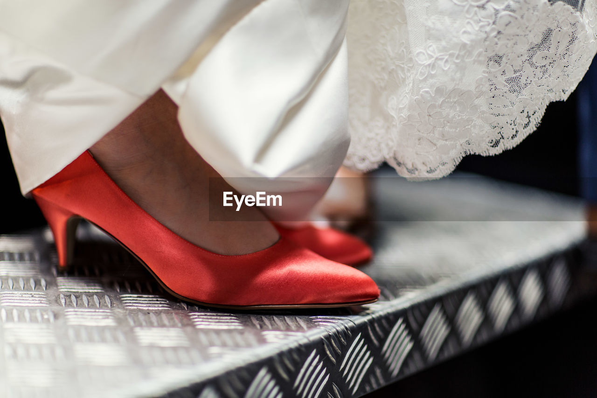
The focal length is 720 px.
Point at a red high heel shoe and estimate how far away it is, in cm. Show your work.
Pixel: (192, 261)
Edges: (32, 192), (371, 302)
Size in pixels = sqrt((371 - 32)^2 + (302 - 192)^2) = 356 px
Actual size ≈ 24.0 cm
Depth = focal length * actual size / size in pixels = 720 * 24.0 / 356 = 48.5 cm
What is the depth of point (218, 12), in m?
0.422
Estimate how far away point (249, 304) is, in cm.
48.6
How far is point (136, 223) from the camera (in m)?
0.495
